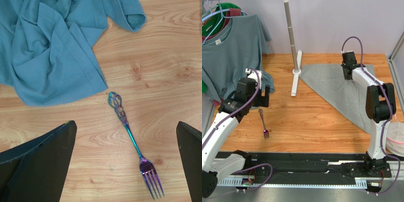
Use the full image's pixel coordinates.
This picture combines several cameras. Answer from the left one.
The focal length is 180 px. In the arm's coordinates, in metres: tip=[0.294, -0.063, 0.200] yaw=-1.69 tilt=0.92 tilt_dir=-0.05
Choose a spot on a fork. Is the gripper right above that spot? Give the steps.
Fork: at (135, 146)
Going straight down, the gripper lands at: (135, 117)
Gap right in the picture ≈ 0.001 m
Gap up in the picture ≈ -0.053 m
Picture right, in the arm's axes = (cos(yaw), sin(yaw)) = (cos(-1.69), sin(-1.69)) = (-0.119, -0.993)
Picture up, in the arm's axes = (-sin(yaw), cos(yaw)) = (0.993, -0.119)
Move = gap right × picture right + gap up × picture up = 0.001 × (-0.119, -0.993) + (-0.053) × (0.993, -0.119) = (-0.053, 0.005) m
New position = tip + move = (0.294, -0.063) + (-0.053, 0.005) = (0.241, -0.058) m
Length of the move = √((-0.053)² + 0.005²) = 0.053 m
Lined up (within 0.02 m)? 0.053 ≥ 0.02, so no
